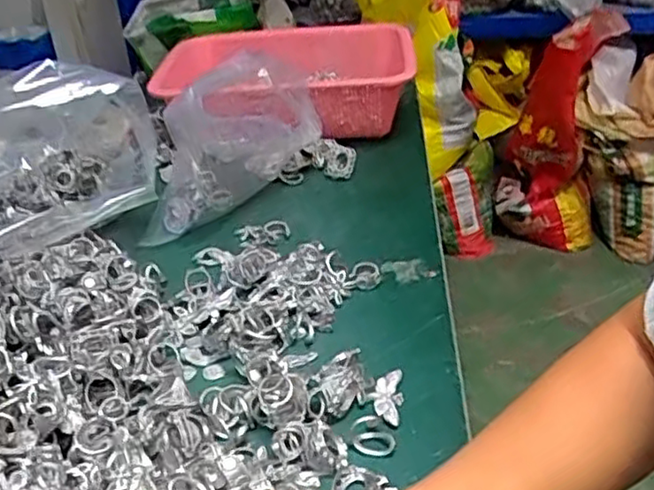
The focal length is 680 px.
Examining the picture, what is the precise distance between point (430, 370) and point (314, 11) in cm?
165.1

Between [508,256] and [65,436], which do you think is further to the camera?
[508,256]

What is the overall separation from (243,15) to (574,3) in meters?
0.941

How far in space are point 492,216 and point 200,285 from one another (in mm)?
1517

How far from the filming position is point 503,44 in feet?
6.401

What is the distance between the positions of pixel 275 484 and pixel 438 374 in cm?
14.1

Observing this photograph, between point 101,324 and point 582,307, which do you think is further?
point 582,307

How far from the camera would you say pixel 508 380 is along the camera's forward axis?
145.6cm

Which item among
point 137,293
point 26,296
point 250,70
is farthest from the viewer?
point 250,70

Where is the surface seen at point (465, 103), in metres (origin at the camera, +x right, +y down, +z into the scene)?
(0.368, -0.378, 1.841)

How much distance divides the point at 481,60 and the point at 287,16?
22.75 inches

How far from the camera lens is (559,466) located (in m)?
0.326

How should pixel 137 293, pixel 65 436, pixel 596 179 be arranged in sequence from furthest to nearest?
pixel 596 179 > pixel 137 293 > pixel 65 436

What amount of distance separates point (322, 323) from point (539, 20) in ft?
5.665

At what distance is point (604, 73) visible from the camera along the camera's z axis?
2.155 meters

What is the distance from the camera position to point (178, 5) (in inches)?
71.37

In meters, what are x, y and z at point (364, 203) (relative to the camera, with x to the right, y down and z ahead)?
(0.037, -0.040, 0.676)

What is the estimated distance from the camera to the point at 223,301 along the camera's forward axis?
1.765ft

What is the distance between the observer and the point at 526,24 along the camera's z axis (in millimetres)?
1962

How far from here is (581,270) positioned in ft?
6.112

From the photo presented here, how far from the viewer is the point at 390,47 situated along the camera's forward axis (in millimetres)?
960

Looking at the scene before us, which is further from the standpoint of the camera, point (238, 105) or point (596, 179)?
point (596, 179)

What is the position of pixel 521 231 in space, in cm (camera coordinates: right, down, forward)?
(56.8, -3.9, 199.6)
